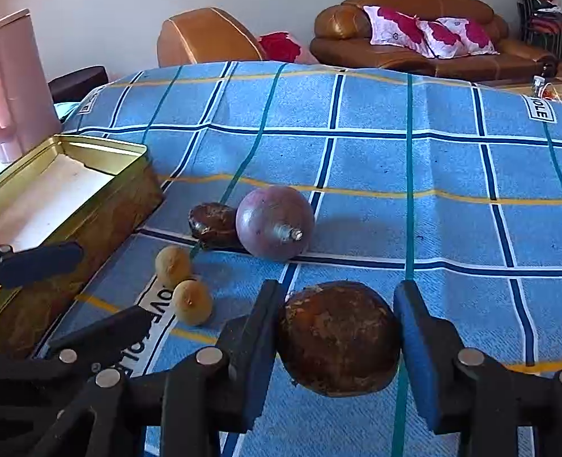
the brown round fruit at [339, 340] vs the spot at pixel [537, 322] farther	spot at pixel [537, 322]
straight-line distance the blue checked cloth at [503, 207] to the brown round fruit at [339, 340] (centimetres)	22.8
farther from camera (the blue checked cloth at [503, 207] vs the tin at [50, 207])	tin
measured distance the spot at pixel [537, 322] to the tin at [50, 207] (centimetres)	43.7
nearer the camera, the spot at pixel [273, 328] or the spot at pixel [485, 47]	spot at pixel [273, 328]
point-to-point distance the spot at pixel [351, 53]–the spot at pixel [486, 242] (centimetres)	213.4
the spot at pixel [407, 16] distance from viewpoint (centimetres)	201.9
